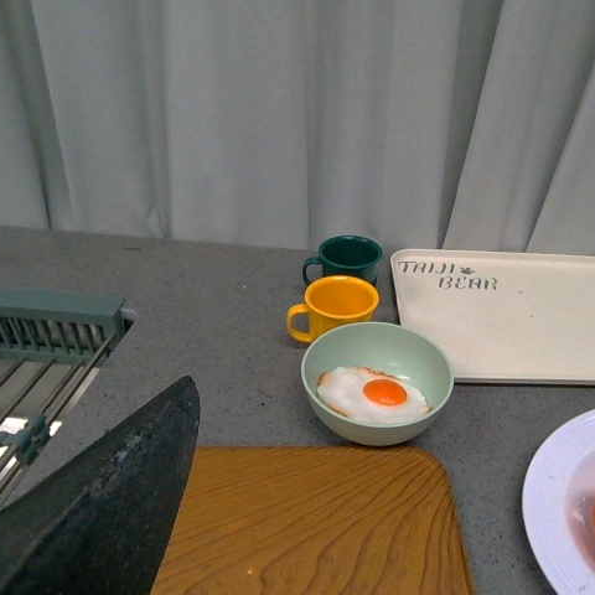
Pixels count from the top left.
How far does the arm still need to advance before the fingertips are even with the pale green bowl at (374, 358) in m? Answer in a sentence.
=> The approach depth from the fingertips to the pale green bowl at (374, 358) is about 0.323 m.
Report fingertip-to-plate at (555, 497) range. Measure in m. Answer in a sentence.
=> The distance from the fingertips to the plate at (555, 497) is 0.351 m.
